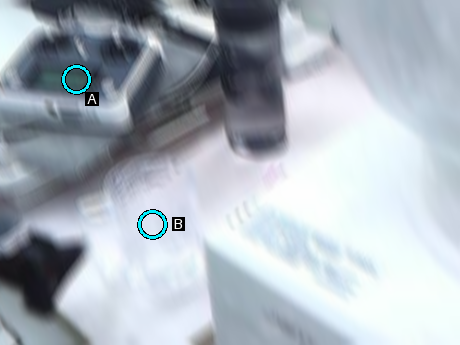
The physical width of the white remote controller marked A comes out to 16.8cm.
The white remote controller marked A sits 75.6cm from the camera.
